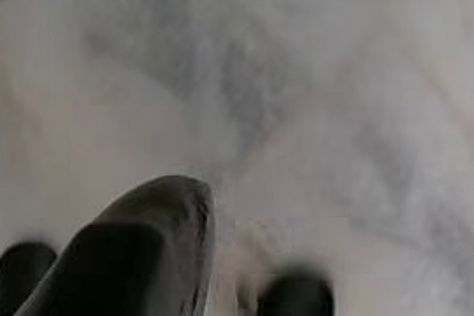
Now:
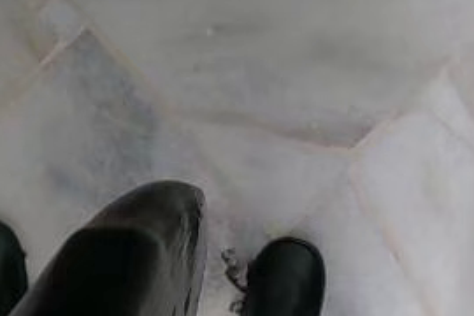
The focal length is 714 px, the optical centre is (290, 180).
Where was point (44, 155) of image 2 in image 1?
[80, 19]
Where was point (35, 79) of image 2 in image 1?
out of view
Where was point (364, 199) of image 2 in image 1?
[405, 38]
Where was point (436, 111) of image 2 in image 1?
out of view
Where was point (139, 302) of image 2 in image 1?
on the gripper
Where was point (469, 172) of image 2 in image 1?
out of view
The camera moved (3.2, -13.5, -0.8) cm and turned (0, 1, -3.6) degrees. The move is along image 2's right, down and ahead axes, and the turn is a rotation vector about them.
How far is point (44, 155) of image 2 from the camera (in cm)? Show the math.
Same point in image 1: (80, 19)
Lens distortion: small
Without the rotation = (80, 19) rotated by (0, -1, 3.6) degrees = (77, 5)
Parallax in y = 5 - 155 = -150 px
Pixels from centre = 5 - 180 = -175 px
Depth = (focal length × move down - pixels from centre × move ahead) / parallax = (714 × (-13.5) - (-175) × (-0.8)) / (-150) = (-9639 - 140) / (-150) = -9779 / (-150) = 65.2 cm
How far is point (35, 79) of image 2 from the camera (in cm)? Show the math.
Same point in image 1: out of view, so can't triangulate
Depth by eye ≈ 64.6 cm
